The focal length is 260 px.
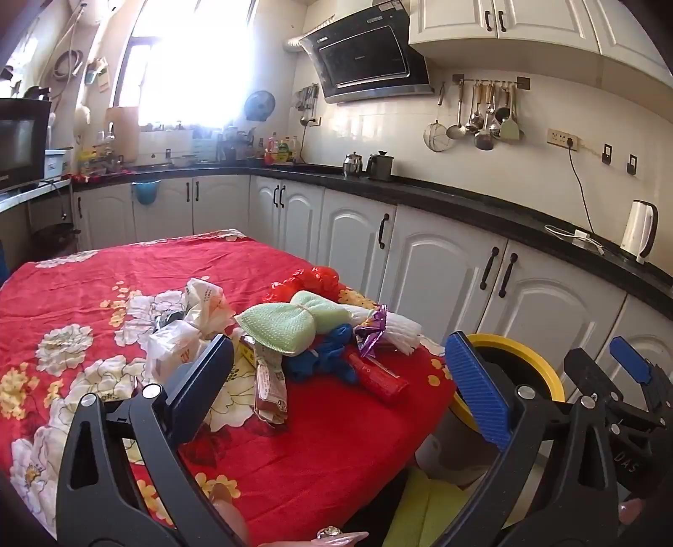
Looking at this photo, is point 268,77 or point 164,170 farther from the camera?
point 268,77

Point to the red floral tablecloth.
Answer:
[84, 269]

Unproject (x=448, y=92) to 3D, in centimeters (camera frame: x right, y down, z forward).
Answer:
(60.0, -93.6, 105.2)

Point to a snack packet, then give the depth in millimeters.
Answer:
(269, 387), 221 millimeters

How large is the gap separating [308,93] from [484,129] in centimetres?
158.4

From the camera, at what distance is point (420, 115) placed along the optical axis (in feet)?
4.001

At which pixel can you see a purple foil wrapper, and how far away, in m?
(372, 333), 0.293 m

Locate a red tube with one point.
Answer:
(379, 379)

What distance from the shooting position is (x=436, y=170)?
4.078 feet

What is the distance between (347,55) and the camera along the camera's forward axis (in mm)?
1232

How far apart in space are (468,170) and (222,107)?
6.413ft

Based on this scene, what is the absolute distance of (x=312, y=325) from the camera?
28.0 centimetres

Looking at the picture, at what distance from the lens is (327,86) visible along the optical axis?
1576 mm

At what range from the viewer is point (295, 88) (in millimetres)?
2020

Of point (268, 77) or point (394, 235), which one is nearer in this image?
point (394, 235)

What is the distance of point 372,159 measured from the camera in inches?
52.75

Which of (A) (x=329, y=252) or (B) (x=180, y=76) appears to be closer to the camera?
(A) (x=329, y=252)

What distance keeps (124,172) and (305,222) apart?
1.166 meters

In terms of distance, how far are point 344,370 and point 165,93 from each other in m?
2.318

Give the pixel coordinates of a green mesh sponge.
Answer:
(282, 328)

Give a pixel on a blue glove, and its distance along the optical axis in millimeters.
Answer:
[324,358], 269 millimeters

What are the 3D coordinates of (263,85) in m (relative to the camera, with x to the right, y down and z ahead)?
(-0.660, -1.665, 1.872)

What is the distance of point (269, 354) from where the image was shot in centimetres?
26.6
